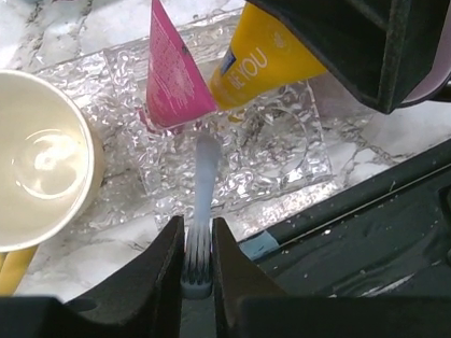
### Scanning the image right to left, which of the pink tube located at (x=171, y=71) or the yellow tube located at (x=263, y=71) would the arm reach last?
The pink tube.

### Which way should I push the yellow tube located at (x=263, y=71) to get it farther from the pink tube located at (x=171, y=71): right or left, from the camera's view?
Right.

